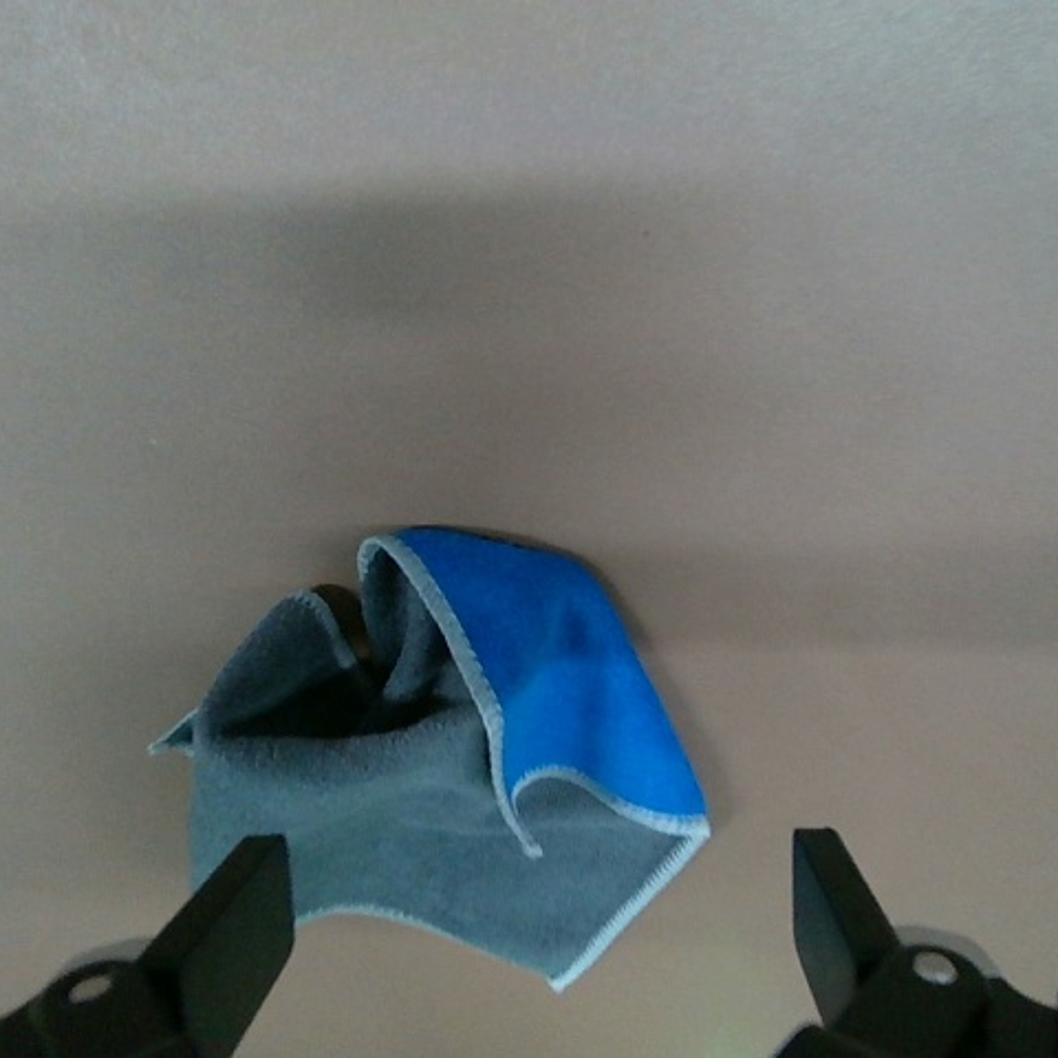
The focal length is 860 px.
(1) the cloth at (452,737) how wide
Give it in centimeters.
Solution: 15.6 centimeters
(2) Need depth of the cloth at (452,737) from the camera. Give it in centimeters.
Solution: 23.8 centimeters
